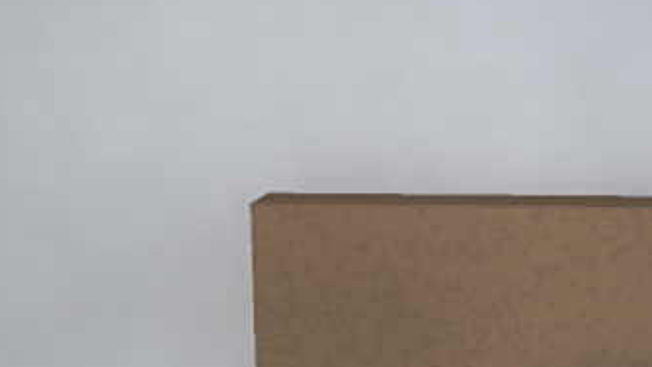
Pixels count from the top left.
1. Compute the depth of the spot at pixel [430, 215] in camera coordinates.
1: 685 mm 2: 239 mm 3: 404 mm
2
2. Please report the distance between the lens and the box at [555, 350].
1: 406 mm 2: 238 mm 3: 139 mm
2
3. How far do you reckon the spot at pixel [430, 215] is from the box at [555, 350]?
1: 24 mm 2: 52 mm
2
